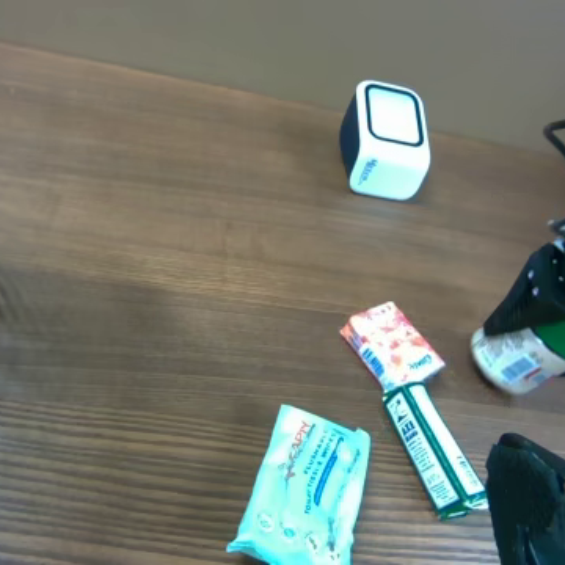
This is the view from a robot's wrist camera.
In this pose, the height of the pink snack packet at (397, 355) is 29 mm.
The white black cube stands 85 mm high.
